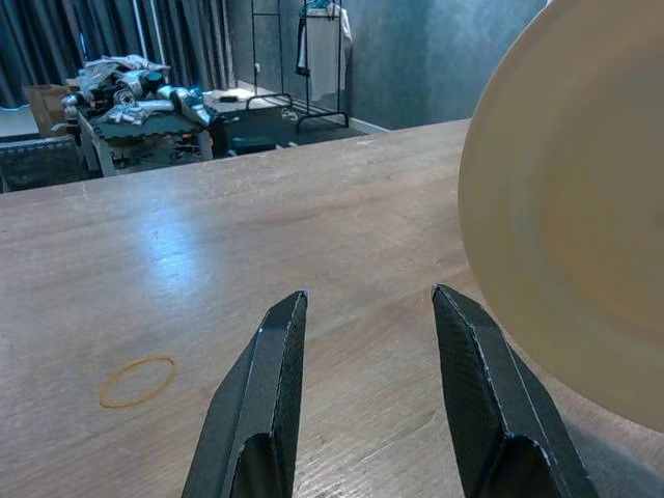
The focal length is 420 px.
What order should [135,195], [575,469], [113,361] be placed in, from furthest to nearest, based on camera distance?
[135,195], [113,361], [575,469]

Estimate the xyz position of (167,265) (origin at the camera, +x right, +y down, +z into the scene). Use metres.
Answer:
(-0.142, 0.014, 0.359)

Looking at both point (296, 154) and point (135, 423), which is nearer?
point (135, 423)

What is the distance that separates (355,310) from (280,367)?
231 millimetres

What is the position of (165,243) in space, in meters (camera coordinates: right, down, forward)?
(-0.157, -0.005, 0.390)

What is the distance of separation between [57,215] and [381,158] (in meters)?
0.419

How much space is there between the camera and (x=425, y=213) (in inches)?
18.11

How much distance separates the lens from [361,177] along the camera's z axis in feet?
1.813

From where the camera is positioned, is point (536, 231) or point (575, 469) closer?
point (575, 469)

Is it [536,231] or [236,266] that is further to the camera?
[236,266]

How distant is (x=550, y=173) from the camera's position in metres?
0.188

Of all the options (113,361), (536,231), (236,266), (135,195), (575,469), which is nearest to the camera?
(575,469)

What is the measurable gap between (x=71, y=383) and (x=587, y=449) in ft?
0.935

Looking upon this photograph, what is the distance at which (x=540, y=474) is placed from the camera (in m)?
0.062

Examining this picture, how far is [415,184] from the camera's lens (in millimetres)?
539

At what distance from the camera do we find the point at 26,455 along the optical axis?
20.8cm

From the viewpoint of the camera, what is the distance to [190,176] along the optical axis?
1.764 feet

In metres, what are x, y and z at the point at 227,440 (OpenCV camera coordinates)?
(-0.017, 0.030, 0.066)

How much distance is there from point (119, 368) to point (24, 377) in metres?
0.053

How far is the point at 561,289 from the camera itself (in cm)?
19.0

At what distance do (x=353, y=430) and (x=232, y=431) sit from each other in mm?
173

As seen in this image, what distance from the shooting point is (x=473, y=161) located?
0.678 feet

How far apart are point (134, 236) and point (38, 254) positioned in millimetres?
78
